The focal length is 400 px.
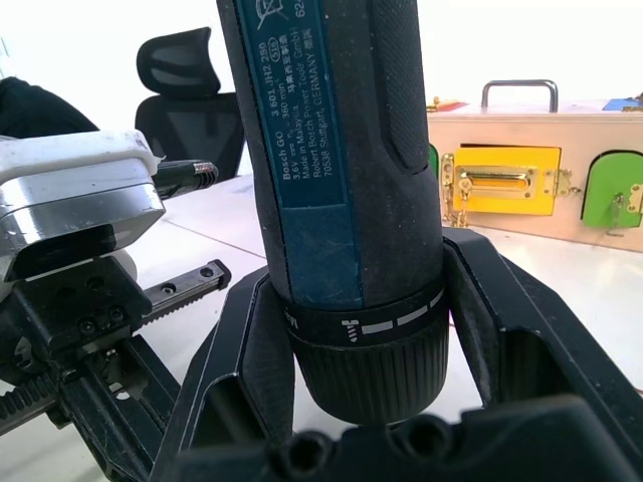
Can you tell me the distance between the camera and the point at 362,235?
0.068 meters

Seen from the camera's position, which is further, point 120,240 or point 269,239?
point 120,240

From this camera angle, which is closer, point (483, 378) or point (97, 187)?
point (483, 378)

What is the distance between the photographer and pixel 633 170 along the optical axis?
1.047 ft

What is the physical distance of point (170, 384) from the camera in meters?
0.124

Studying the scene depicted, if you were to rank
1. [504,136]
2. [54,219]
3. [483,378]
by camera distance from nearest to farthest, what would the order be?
[483,378] → [54,219] → [504,136]

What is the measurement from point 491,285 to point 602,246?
1.254 feet

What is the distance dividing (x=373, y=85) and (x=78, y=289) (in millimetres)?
113

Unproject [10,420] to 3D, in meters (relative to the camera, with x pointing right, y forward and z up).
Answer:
(-0.095, 0.118, -0.056)

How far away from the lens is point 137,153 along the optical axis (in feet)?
0.364

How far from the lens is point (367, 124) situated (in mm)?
63

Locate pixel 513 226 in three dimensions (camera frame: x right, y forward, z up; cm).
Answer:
(19.0, 38.5, 1.2)

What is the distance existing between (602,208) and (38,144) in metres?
0.403

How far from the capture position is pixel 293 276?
0.246 ft

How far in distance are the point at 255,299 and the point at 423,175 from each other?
0.129 feet

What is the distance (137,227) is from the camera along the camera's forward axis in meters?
0.119

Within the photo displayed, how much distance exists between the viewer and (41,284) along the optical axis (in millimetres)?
118

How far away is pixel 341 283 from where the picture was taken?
0.072 meters

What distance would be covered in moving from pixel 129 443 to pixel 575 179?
381 mm

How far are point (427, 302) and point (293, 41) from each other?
53mm

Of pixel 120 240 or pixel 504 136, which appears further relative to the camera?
pixel 504 136

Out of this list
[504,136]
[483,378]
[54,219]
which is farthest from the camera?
[504,136]

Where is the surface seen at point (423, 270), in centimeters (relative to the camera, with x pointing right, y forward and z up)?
(1.9, 7.4, -0.6)
